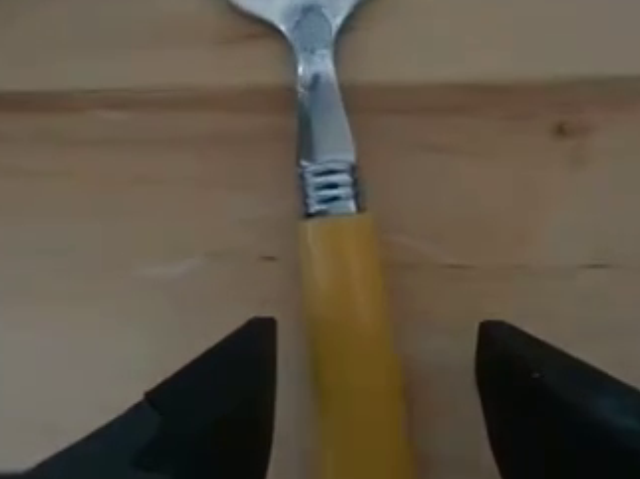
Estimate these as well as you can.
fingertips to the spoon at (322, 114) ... 41 mm
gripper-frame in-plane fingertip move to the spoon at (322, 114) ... left: 11 mm, up: 39 mm
